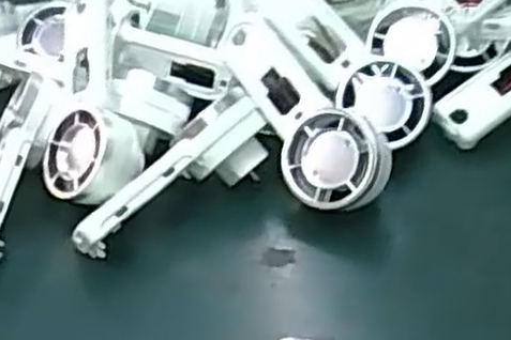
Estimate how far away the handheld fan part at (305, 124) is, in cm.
33.9
